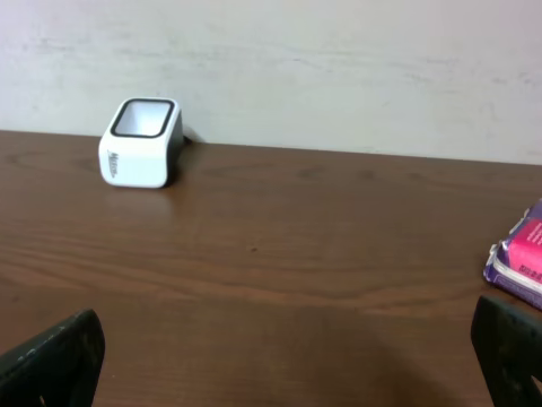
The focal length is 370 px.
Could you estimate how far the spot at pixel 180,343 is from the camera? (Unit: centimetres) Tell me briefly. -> Close to 28.7 centimetres.
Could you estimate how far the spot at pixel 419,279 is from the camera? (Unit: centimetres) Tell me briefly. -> Close to 35.5 centimetres.
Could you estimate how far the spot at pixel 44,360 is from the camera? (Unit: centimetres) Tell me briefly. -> Close to 7.3 centimetres.
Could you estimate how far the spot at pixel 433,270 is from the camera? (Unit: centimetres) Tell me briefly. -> Close to 36.7 centimetres.
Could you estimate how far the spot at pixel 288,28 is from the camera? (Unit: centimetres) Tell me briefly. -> Close to 51.4 centimetres.
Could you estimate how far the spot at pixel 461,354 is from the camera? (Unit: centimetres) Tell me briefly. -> Close to 28.3 centimetres.
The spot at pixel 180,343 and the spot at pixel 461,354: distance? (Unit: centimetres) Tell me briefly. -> Just about 22.1 centimetres.
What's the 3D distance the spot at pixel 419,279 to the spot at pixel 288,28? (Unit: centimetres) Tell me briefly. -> Looks like 37.8 centimetres.
